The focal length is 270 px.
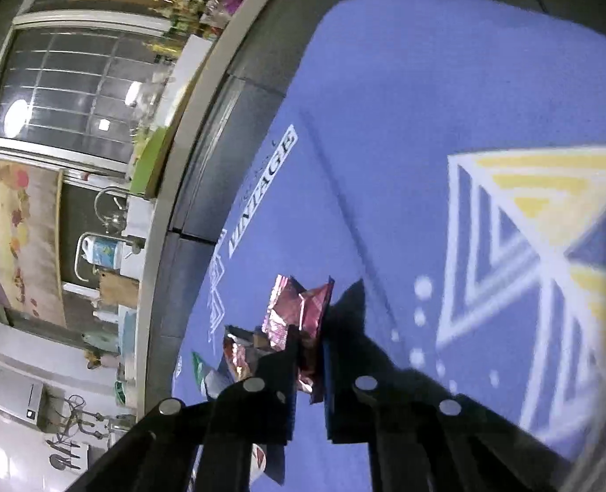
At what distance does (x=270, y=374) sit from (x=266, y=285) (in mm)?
112

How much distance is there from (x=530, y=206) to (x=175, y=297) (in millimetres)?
785

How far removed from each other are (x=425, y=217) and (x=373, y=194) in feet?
0.106

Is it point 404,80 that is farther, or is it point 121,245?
point 121,245

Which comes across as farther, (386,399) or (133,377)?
(133,377)

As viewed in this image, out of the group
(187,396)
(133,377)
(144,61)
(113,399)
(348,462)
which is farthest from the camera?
(113,399)

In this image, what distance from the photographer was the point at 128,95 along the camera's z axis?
866 millimetres

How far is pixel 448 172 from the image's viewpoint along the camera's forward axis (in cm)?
8.3

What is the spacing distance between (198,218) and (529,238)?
63.5cm

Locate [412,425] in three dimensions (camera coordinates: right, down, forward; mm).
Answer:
(30, 49, 58)

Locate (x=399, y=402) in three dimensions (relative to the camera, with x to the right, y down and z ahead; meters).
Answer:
(0.029, 0.047, 0.067)

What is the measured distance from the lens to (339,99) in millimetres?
160

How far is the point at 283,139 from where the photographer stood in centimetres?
23.4

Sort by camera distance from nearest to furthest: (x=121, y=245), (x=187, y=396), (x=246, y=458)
(x=246, y=458) → (x=187, y=396) → (x=121, y=245)

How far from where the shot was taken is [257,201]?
257 mm

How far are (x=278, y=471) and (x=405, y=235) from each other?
164mm

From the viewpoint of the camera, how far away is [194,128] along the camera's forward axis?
490 millimetres

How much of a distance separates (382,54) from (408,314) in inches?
5.66

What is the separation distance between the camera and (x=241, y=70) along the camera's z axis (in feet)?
1.522

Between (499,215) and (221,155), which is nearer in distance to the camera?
(499,215)

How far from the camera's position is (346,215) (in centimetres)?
13.0

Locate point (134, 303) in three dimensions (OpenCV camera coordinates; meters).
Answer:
(-0.901, 0.287, 1.212)

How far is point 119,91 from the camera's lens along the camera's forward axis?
33.69 inches
